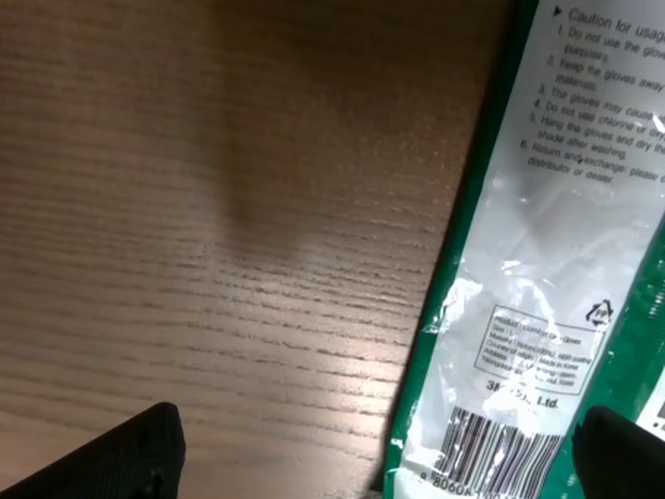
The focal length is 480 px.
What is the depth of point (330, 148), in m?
0.133
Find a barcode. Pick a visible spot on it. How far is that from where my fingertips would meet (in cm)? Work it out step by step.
Where the fingertips would meet: at (371, 431), depth ≈ 9.5 cm
Barcode: at (495, 460), depth ≈ 15.8 cm
Ahead = object depth − fingertip depth = 15.8 − 9.5 = 6.3 cm
Right of the fingertips ≈ 4.1 cm
Down from the fingertips ≈ 3.2 cm
Straight-line distance = √(ahead² + right² + down²) = √(6.3² + 4.1² + 3.2²) = 8.2 cm
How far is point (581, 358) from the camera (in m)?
0.144
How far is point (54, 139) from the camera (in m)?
0.130
